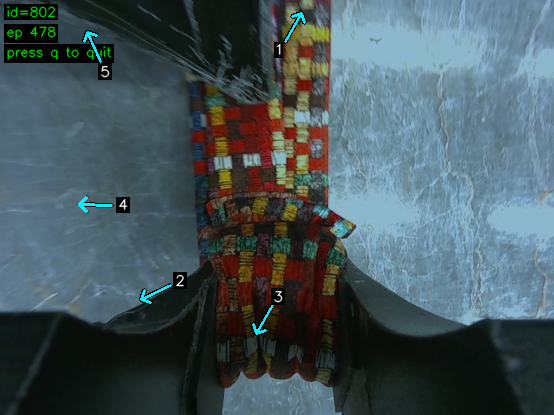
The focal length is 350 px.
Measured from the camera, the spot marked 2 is 19.6cm away.
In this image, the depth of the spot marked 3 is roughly 10.6cm.
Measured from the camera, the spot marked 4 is 17.9cm away.
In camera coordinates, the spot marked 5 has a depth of 15.6cm.
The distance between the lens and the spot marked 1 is 15.1cm.
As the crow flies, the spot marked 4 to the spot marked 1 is 14.2cm.
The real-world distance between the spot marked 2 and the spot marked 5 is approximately 13.7cm.
